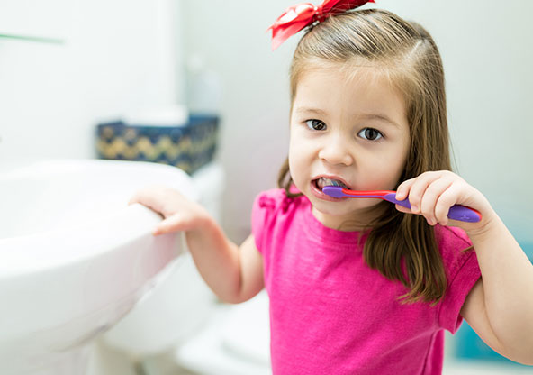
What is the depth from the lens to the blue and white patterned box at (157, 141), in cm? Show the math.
Edge pixels: (95, 143), (217, 143)
Physical span across the view ~ 25.7 cm
Apparent span = 217 - 95 = 122 px
Focal length ~ 460 px
Distance from the camera = focal length * physical span / apparent span = 460 * 25.7 / 122 = 96.9 cm
